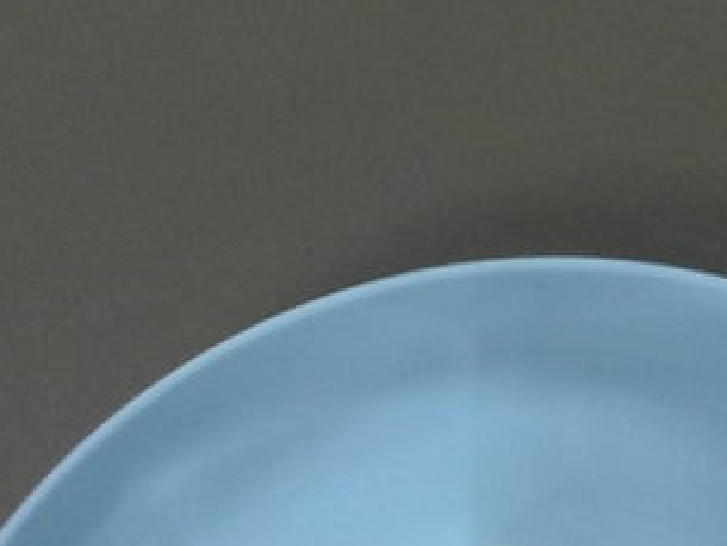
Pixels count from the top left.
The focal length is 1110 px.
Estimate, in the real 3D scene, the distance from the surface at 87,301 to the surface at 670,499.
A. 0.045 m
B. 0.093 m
B. 0.093 m
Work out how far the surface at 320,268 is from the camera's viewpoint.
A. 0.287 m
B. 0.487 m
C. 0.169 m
C. 0.169 m
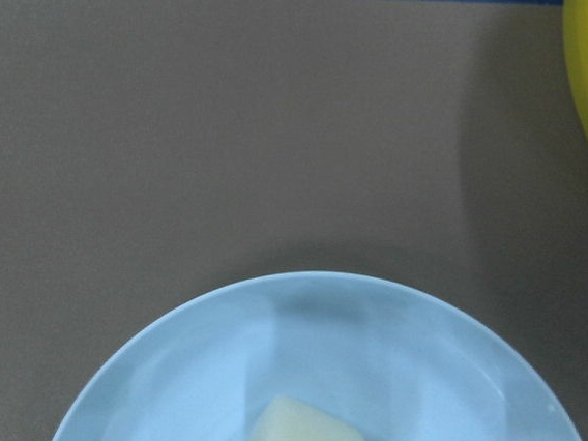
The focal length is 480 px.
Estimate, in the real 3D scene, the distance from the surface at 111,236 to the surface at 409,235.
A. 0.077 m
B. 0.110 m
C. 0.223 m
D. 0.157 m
B. 0.110 m
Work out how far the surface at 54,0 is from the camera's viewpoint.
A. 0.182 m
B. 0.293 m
A. 0.182 m
